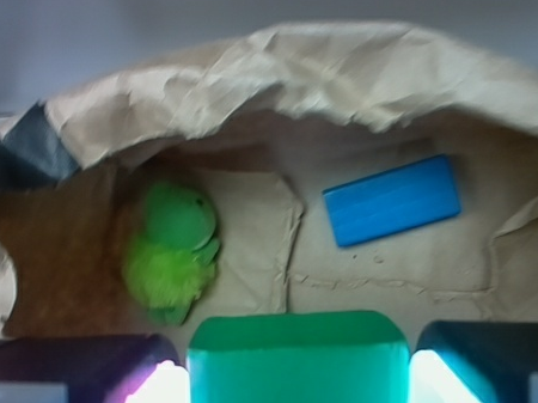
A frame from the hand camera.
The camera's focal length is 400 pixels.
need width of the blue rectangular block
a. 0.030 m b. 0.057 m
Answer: a. 0.030 m
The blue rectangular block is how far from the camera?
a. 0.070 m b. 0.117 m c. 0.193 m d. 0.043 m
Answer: c. 0.193 m
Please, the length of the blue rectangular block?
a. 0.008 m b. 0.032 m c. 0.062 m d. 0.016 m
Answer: c. 0.062 m
